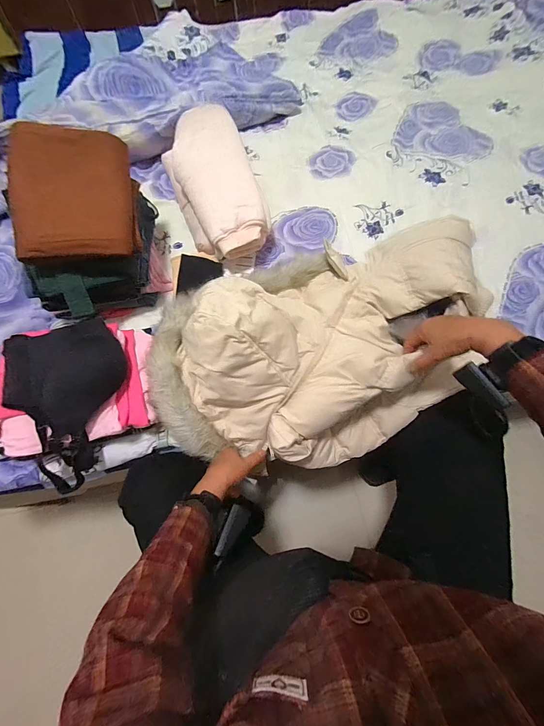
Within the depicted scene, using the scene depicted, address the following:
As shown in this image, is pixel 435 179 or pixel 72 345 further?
pixel 435 179

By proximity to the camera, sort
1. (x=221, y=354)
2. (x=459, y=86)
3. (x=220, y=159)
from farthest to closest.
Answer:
(x=459, y=86) → (x=220, y=159) → (x=221, y=354)

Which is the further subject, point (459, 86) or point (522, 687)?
point (459, 86)

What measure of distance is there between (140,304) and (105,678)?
585 mm

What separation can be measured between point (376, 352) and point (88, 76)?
38.95 inches

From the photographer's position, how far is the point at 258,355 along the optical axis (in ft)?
1.533

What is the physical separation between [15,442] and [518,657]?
0.635 m

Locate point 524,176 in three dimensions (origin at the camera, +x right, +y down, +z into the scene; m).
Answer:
(0.646, -0.477, 0.768)

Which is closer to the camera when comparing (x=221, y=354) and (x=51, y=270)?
(x=221, y=354)

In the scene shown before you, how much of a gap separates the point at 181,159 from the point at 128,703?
2.616ft

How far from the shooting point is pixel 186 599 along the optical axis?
317 millimetres

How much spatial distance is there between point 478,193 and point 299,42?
0.935 m

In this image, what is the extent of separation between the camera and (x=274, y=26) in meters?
1.147

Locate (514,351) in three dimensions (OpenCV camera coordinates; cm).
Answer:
(28.0, -1.3, 34.6)

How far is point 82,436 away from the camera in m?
0.502

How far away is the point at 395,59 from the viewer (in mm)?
1039

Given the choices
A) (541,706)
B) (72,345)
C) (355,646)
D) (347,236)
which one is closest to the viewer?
(541,706)

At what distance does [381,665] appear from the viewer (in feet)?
0.630

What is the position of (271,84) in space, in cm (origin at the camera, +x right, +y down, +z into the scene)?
(0.0, -77.4, 83.9)

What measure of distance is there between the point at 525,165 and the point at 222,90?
82.8 centimetres

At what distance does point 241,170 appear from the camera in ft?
1.986

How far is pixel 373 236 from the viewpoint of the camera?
694 mm

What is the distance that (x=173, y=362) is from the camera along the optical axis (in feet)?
1.679
